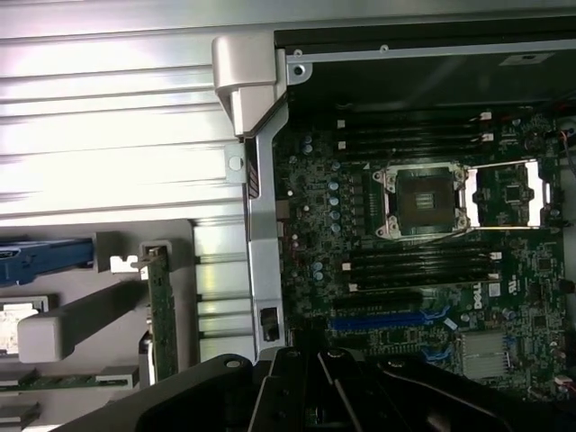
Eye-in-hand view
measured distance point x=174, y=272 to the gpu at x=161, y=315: 6.5 cm.
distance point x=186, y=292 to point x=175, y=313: 2.5 cm.
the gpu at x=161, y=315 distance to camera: 30.9 cm.
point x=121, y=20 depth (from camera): 36.4 cm.
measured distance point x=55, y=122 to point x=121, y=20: 12.7 cm.
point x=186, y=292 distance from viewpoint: 36.8 cm.
